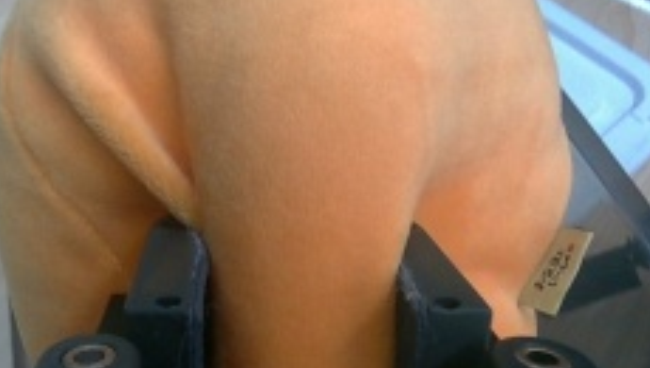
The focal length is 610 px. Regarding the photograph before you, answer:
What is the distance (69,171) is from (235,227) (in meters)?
0.029

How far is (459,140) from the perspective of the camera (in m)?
0.102

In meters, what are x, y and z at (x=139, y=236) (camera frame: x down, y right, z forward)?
(0.008, -0.030, 0.095)

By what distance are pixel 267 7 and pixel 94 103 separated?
2.8 cm

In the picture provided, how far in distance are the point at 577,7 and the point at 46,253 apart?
1.392ft

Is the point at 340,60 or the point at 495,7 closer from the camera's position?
the point at 340,60

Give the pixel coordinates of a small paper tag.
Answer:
[555,273]

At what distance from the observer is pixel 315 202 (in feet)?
0.272

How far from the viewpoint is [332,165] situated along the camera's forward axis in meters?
0.083

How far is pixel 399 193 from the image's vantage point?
0.289 feet

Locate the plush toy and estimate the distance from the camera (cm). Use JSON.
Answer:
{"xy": [289, 142], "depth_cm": 8.2}

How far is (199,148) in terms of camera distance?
8.6cm

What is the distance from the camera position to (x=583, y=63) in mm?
411

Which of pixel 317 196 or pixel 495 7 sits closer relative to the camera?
pixel 317 196

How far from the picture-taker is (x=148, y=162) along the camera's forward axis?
0.285 ft

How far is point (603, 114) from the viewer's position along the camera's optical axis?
0.387 meters

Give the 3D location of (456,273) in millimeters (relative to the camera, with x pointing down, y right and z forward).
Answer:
(13, 18, 88)

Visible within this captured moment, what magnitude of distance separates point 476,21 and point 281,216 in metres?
0.046
